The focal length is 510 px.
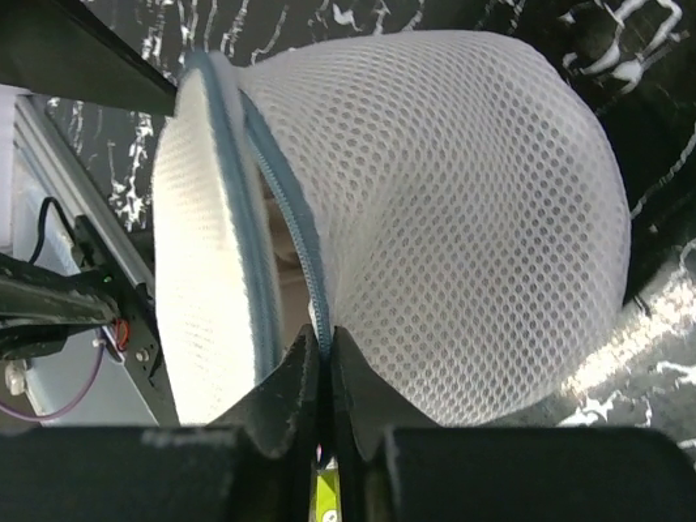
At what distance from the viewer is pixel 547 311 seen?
0.577 ft

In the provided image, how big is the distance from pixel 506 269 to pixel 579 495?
0.145 meters

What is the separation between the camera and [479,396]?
0.167 m

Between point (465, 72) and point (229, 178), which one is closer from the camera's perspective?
point (229, 178)

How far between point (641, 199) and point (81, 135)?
1.765 ft

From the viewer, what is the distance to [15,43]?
0.180 m

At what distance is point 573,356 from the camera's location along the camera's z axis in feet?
0.593

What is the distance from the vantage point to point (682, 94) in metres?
0.193

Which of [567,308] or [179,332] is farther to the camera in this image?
[179,332]

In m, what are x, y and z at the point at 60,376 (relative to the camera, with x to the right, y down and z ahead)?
(-0.445, 0.179, 0.771)

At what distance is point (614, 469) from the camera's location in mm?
32

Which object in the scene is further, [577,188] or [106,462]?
[577,188]

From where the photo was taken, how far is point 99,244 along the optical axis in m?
0.552

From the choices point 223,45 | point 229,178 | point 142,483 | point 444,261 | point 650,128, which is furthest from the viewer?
point 223,45

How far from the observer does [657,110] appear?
0.199 m

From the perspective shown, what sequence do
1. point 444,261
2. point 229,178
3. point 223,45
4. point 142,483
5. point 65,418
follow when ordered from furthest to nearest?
point 65,418 > point 223,45 > point 444,261 > point 229,178 > point 142,483

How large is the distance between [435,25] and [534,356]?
0.551ft

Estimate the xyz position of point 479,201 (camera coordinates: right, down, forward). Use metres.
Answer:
(0.042, -0.019, 0.165)

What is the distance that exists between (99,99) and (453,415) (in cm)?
17.9

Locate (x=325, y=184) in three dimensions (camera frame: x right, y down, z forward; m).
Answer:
(-0.006, -0.021, 0.138)

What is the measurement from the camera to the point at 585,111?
184mm

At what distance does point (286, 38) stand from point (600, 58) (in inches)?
7.32

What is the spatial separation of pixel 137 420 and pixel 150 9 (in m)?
0.450
